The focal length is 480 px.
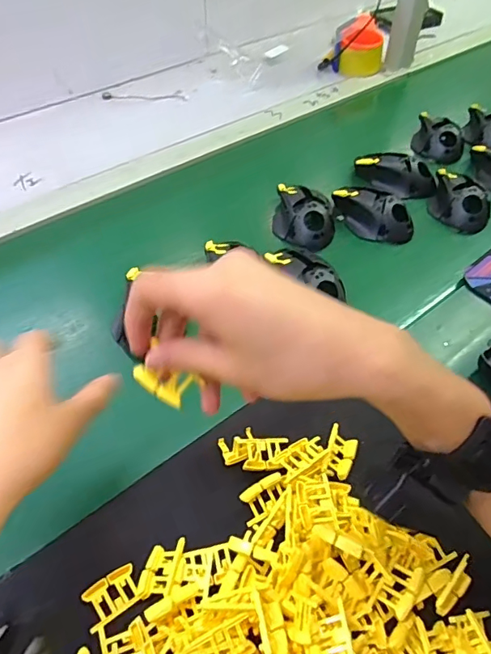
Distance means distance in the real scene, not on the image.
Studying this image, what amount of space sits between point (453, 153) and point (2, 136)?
0.68 m

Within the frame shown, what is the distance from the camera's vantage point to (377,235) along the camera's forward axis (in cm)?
59.9

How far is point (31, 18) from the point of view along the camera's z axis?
0.73 metres

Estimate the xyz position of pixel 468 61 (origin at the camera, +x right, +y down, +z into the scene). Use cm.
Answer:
(46.7, -55.3, 101.7)

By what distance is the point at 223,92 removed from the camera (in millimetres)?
872

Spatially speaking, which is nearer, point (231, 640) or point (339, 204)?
point (231, 640)

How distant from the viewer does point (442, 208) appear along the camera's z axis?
0.63m

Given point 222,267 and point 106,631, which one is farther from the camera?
point 106,631

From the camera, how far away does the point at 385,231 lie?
0.59 meters

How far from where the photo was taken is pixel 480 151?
2.277 ft

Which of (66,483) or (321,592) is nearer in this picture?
(321,592)

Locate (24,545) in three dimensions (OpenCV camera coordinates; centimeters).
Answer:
(-16.5, 16.4, 35.9)

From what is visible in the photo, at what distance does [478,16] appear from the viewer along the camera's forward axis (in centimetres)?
117.1

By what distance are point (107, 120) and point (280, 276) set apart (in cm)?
68.5

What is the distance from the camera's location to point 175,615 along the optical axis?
31.0 cm

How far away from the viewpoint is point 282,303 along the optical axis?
0.25m

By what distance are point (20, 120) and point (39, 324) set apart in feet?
1.14

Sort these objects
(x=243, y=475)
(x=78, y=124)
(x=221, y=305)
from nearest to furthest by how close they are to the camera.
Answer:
1. (x=221, y=305)
2. (x=243, y=475)
3. (x=78, y=124)

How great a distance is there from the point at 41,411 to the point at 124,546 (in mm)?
194

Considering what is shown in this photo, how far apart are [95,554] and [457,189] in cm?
58.4

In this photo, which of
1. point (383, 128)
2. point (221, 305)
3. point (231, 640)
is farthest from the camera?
point (383, 128)

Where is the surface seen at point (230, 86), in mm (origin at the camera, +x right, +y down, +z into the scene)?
(-25, -430, 883)

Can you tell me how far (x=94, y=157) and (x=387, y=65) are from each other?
56.7 cm
